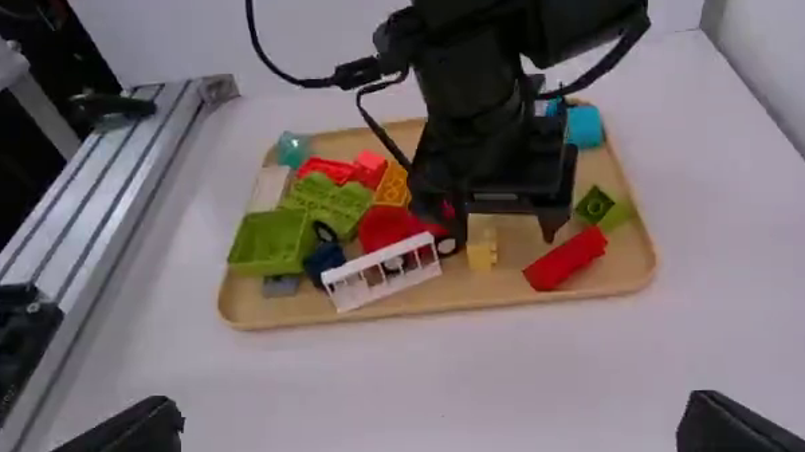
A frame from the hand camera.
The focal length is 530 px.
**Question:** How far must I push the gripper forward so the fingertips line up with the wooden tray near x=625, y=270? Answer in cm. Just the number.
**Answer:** 30.6

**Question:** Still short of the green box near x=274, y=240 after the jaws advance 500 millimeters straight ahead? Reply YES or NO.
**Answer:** NO

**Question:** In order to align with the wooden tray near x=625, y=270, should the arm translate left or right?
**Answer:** right

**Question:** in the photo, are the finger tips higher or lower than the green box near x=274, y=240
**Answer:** lower

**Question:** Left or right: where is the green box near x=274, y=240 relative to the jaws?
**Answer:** left

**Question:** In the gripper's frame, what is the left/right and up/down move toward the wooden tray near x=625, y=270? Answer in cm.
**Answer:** right by 15.9 and down by 14.6

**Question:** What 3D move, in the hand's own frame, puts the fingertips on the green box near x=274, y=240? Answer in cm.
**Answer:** left by 14.8, down by 15.1 and forward by 36.8

